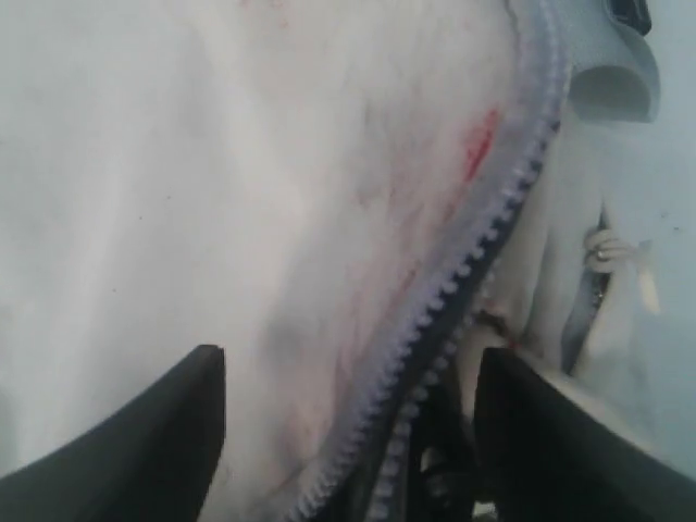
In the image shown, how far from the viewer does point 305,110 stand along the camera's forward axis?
0.152m

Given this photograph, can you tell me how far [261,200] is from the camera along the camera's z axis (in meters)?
0.158

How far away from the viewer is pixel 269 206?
15.6 centimetres

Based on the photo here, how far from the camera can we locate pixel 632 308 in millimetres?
135

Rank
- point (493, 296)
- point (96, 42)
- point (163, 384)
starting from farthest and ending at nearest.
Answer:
point (96, 42) → point (493, 296) → point (163, 384)

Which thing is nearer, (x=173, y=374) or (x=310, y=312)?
(x=173, y=374)

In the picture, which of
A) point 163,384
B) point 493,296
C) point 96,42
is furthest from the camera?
point 96,42

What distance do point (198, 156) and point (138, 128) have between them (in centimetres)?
2.7

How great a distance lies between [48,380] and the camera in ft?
0.516

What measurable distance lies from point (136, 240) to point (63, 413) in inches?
2.08

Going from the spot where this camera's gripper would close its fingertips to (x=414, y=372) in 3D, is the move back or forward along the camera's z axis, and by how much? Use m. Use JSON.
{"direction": "back", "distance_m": 0.026}

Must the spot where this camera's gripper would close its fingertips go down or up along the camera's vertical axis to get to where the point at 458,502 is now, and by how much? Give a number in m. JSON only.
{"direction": "down", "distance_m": 0.030}

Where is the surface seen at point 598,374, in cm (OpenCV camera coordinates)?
(6.3, 3.4, 13.5)

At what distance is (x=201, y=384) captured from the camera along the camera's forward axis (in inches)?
3.87

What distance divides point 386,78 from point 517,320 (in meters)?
0.067

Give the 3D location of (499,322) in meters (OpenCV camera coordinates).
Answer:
(0.038, 0.021, 0.132)

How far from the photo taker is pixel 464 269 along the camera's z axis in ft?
0.295

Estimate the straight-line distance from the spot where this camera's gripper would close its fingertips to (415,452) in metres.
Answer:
0.024

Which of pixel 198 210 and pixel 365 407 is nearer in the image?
pixel 365 407

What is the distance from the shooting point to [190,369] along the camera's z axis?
99 millimetres

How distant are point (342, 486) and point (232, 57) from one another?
0.437 feet

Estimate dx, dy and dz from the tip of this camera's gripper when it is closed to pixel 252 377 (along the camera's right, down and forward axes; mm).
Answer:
(-27, 6, 23)

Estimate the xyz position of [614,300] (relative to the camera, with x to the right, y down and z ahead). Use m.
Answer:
(0.066, 0.016, 0.133)

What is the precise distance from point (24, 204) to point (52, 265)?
0.028 metres

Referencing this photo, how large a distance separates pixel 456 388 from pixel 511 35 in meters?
0.080

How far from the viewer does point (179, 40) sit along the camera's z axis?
0.187 m

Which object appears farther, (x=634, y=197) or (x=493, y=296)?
(x=634, y=197)
